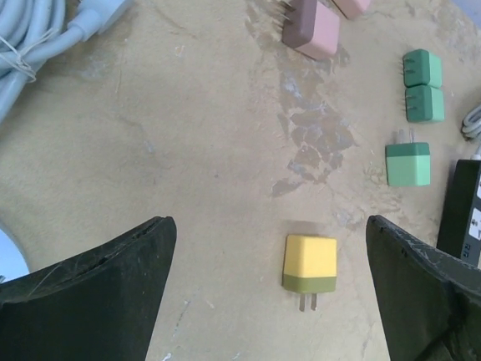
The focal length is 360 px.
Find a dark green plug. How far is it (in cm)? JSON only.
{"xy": [421, 62], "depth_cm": 41.3}
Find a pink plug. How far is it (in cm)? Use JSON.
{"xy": [310, 27], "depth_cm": 30.1}
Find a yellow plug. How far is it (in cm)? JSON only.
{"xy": [310, 251], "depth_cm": 28.6}
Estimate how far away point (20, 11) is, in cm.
16.6
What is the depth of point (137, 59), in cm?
23.5
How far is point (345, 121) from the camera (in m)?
0.359
